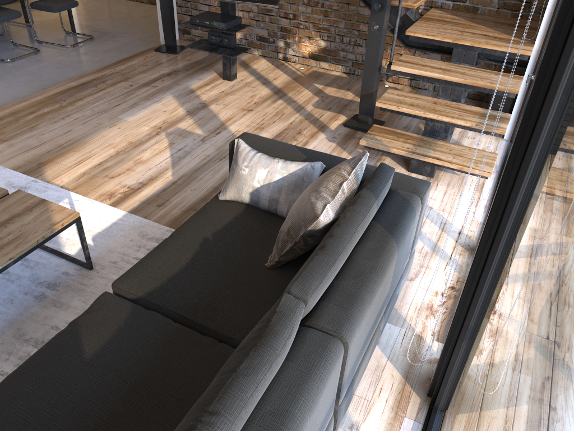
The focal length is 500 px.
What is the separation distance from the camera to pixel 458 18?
4.03 m

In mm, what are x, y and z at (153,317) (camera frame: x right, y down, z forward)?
(-490, 346, 1830)

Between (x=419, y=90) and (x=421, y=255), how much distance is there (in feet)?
8.22

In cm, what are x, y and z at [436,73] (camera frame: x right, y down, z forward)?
(105, -105, 349)

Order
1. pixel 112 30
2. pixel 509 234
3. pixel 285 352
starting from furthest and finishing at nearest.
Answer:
pixel 112 30
pixel 285 352
pixel 509 234

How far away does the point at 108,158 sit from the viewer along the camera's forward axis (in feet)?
11.3

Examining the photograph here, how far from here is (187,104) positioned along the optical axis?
13.9 ft

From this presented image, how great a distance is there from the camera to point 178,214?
116 inches

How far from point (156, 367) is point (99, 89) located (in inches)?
138

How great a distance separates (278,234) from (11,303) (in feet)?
4.33

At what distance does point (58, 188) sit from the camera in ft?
10.2

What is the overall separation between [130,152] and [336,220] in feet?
7.02

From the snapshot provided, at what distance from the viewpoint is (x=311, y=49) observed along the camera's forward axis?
504 centimetres

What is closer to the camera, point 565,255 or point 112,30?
point 565,255

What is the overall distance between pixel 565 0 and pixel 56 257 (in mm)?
2440

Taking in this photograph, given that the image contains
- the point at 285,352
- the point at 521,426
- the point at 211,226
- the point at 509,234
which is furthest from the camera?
the point at 211,226

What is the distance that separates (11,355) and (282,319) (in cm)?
136

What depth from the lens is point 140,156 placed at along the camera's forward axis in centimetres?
349

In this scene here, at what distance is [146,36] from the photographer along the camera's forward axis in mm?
6411

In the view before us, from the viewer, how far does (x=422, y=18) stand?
396cm

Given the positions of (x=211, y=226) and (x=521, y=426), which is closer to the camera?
(x=521, y=426)

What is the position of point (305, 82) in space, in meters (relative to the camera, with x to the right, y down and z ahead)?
(0.18, -1.35, 4.78)

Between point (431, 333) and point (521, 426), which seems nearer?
point (521, 426)
